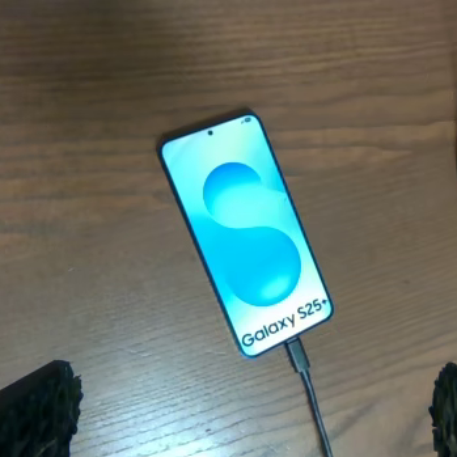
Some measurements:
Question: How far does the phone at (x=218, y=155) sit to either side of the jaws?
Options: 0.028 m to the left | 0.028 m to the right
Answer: 0.028 m to the left

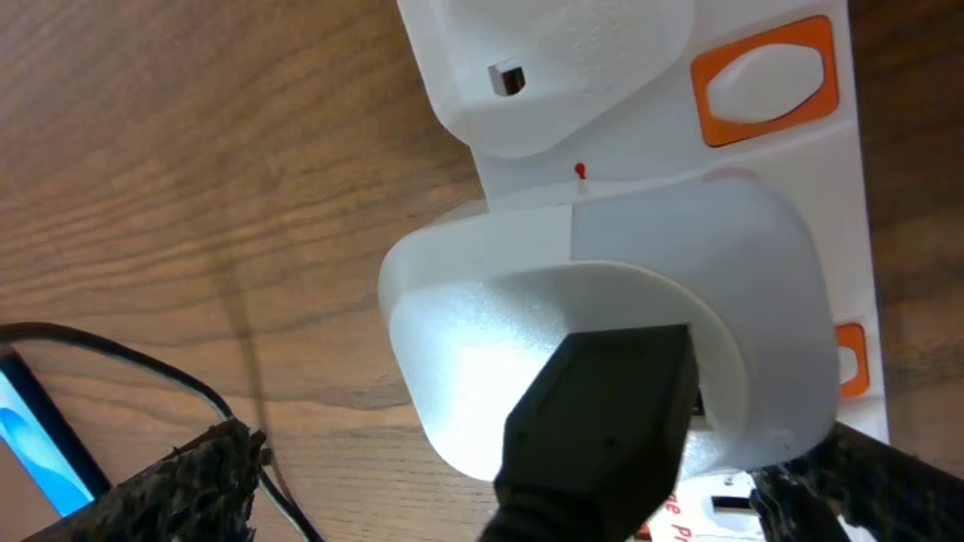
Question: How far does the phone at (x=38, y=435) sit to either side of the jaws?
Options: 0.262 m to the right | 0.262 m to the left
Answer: 0.262 m to the left

